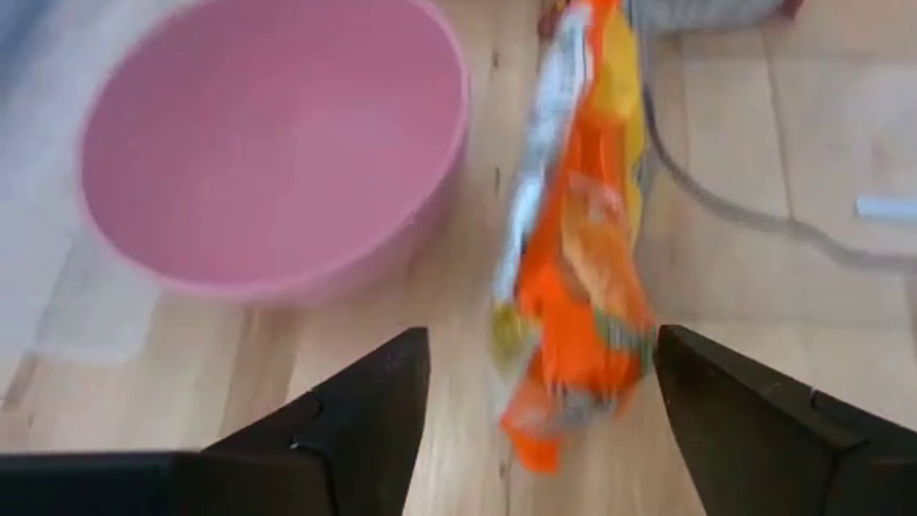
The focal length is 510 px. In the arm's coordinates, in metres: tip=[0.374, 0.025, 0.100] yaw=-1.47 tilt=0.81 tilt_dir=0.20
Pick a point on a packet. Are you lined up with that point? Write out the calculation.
Packet: at (579, 240)
Going straight down, the gripper lands at: (551, 349)
Offset right in the picture ≈ 0.008 m
Offset up in the picture ≈ 0.025 m
Picture right, in the arm's axes = (cos(yaw), sin(yaw)) = (cos(-1.47), sin(-1.47)) = (0.101, -0.995)
Picture up, in the arm's axes = (-sin(yaw), cos(yaw)) = (0.995, 0.101)
Move = offset right × picture right + offset up × picture up = 0.008 × (0.101, -0.995) + 0.025 × (0.995, 0.101) = (0.026, -0.005) m
New position = tip + move = (0.374, 0.025) + (0.026, -0.005) = (0.400, 0.020) m
Distance to move = √(0.026² + (-0.005)²) = 0.026 m
Lined up (within 0.02 m)? 0.026 ≥ 0.02, so no
